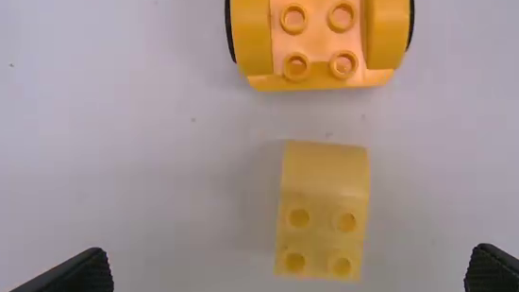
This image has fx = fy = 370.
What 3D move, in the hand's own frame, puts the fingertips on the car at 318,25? Right: 0.4 in; up: 2.0 in; forward: 2.2 in.
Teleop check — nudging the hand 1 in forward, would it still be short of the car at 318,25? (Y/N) Y.
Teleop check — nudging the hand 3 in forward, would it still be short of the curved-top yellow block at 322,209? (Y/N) N.
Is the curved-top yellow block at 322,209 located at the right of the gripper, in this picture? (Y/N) Y.
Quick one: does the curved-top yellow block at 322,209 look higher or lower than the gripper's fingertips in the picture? Higher.
